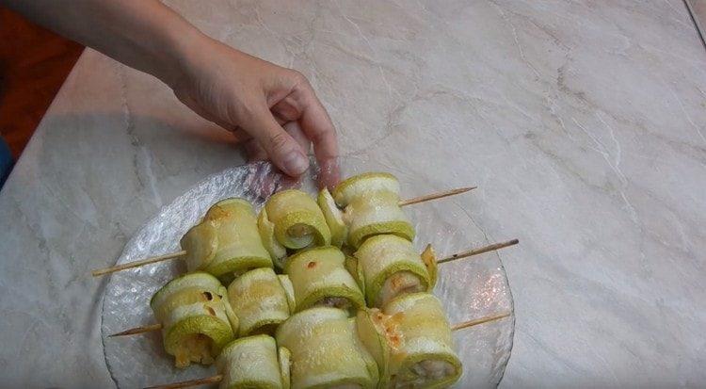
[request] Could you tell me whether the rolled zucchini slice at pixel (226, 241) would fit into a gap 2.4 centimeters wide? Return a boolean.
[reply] False
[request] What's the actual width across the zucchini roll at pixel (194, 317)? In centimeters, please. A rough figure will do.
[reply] Around 4 centimeters
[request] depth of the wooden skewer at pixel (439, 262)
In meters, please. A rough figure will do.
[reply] Around 0.66 meters
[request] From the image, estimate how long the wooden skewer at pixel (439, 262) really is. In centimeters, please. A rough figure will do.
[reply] Around 24 centimeters
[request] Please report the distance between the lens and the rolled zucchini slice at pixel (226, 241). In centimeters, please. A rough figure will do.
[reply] Around 64 centimeters
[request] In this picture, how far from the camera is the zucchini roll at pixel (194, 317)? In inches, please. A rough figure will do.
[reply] Around 24 inches
